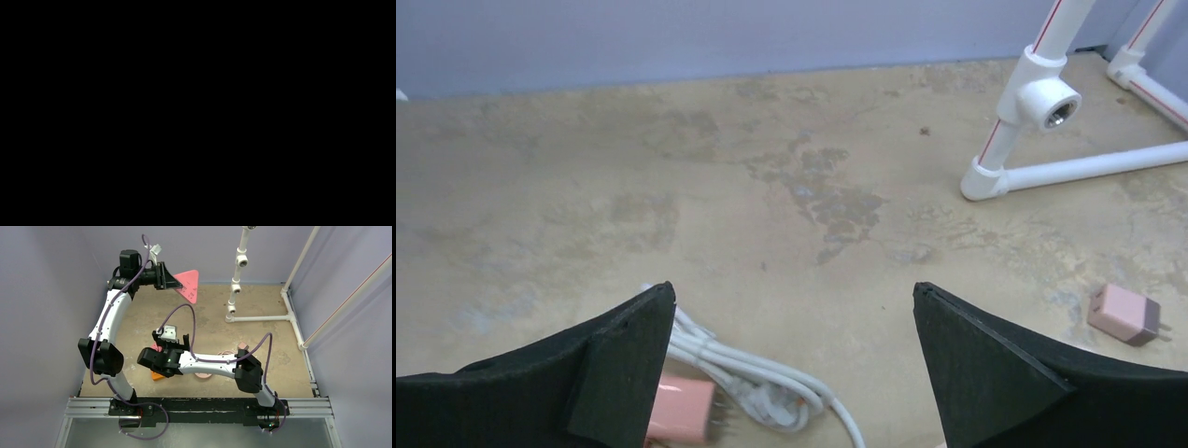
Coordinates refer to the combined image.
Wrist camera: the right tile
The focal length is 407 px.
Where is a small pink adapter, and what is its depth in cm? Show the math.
Position in the image: (1126, 312)
Edges: (1122, 340), (1139, 295)
Apparent size = sqrt((1139 - 1122)^2 + (340 - 295)^2) = 48 px
Physical size: about 4.5 cm
Depth = focal length * physical size / apparent size = 407 * 4.5 / 48 = 38.2 cm
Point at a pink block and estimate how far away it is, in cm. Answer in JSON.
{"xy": [680, 411], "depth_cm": 29.0}
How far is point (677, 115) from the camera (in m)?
0.53
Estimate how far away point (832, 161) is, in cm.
49.6
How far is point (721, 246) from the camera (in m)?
0.41
